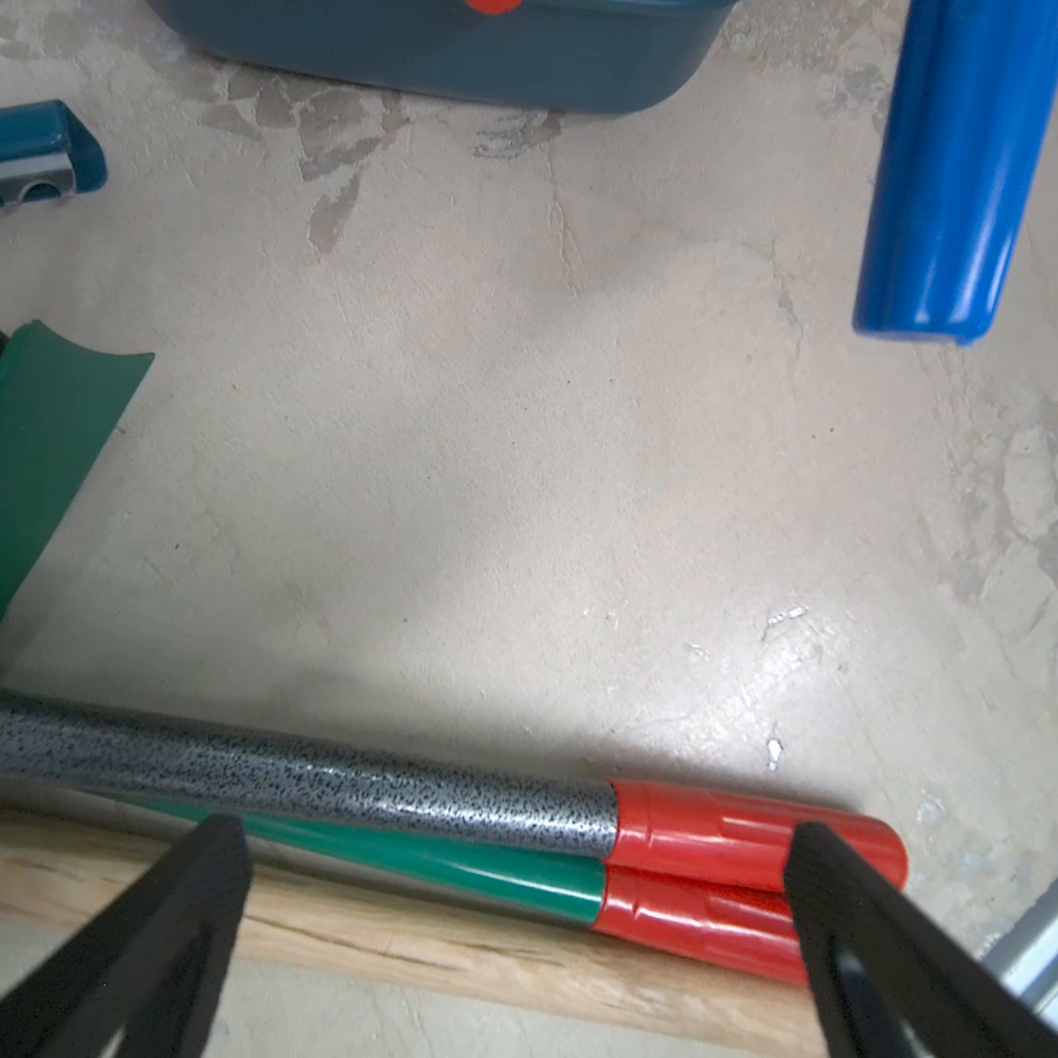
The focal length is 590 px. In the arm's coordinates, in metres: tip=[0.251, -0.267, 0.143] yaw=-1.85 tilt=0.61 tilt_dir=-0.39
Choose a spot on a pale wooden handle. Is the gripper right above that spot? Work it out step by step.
Pale wooden handle: at (346, 924)
Spot straight below the gripper: (499, 706)
Gap right in the image ≈ -0.050 m
Gap up in the image ≈ -0.061 m
Image right, in the arm's axes = (cos(yaw), sin(yaw)) = (cos(-1.85), sin(-1.85)) = (-0.276, -0.961)
Image up, in the arm's axes = (-sin(yaw), cos(yaw)) = (0.961, -0.276)
Move = gap right × image right + gap up × image up = -0.050 × (-0.276, -0.961) + (-0.061) × (0.961, -0.276) = (-0.045, 0.065) m
New position = tip + move = (0.251, -0.267) + (-0.045, 0.065) = (0.206, -0.202) m
Length of the move = √((-0.045)² + 0.065²) = 0.079 m
Lined up (within 0.02 m)? 0.079 ≥ 0.02, so no
